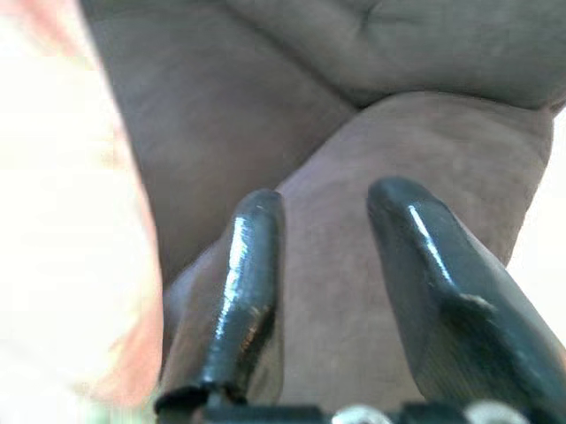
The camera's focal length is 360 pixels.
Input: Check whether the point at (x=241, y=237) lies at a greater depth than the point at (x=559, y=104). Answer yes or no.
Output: No
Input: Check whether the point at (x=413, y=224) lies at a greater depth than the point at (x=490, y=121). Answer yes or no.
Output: No
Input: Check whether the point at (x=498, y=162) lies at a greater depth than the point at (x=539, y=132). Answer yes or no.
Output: No
